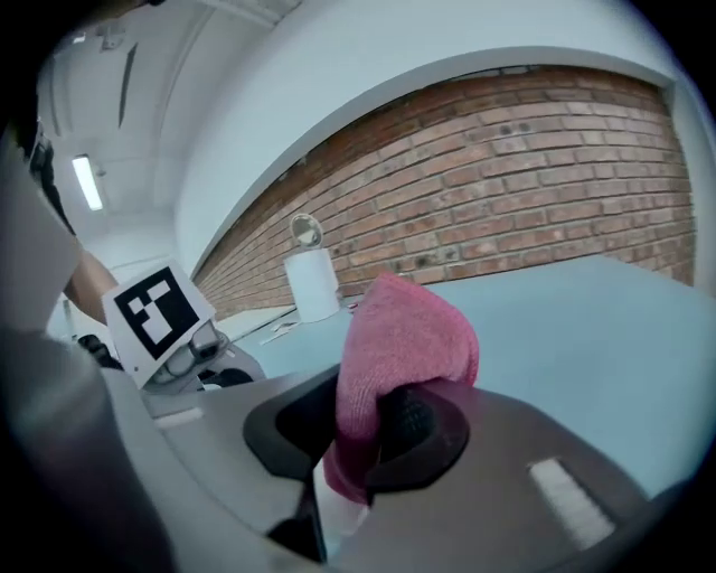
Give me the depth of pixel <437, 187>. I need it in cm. 46.6 centimetres
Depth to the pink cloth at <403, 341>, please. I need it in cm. 8.5 centimetres
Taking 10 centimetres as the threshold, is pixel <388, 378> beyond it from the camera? nope
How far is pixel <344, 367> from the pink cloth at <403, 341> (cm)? 3.5 centimetres
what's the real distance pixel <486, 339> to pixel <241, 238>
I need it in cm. 143.7 centimetres
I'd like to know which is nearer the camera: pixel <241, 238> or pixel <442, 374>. pixel <442, 374>
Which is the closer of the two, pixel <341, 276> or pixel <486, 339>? pixel <486, 339>
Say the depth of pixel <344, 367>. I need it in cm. 8.7 centimetres
